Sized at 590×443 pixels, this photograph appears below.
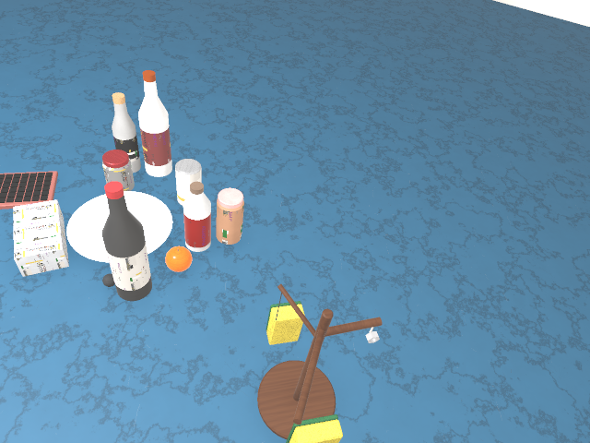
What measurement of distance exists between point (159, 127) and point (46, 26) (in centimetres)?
113.1

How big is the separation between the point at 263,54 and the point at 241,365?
1.472 meters

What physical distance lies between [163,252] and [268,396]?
1.440ft

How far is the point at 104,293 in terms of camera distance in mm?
926

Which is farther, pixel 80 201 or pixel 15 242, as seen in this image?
pixel 80 201

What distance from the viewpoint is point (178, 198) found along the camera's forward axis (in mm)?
1142

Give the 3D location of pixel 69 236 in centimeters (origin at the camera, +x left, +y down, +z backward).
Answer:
(53.5, 3.6, -99.2)

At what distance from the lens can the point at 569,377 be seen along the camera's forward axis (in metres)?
0.948

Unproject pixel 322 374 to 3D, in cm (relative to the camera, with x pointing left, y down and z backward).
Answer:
(-5.6, 31.2, -85.4)

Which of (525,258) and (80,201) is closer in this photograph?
(80,201)

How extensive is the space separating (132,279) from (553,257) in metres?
1.153

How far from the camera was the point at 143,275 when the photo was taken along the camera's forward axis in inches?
34.89

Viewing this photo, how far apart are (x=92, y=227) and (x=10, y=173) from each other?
306 mm

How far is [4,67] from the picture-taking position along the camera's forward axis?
150.7cm

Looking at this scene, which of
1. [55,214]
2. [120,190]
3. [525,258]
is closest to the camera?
[120,190]

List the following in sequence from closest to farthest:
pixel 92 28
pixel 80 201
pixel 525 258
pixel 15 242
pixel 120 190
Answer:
pixel 120 190 < pixel 15 242 < pixel 80 201 < pixel 525 258 < pixel 92 28

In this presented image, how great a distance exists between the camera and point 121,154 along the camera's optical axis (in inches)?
43.39

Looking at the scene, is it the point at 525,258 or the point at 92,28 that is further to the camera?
the point at 92,28

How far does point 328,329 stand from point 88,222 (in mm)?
719

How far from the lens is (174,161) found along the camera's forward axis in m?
1.281

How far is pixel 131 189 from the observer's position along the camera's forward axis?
115.6cm

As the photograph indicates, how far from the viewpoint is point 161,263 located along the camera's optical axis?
100.6cm

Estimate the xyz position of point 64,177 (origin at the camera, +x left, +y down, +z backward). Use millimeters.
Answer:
(641, -122, -1161)
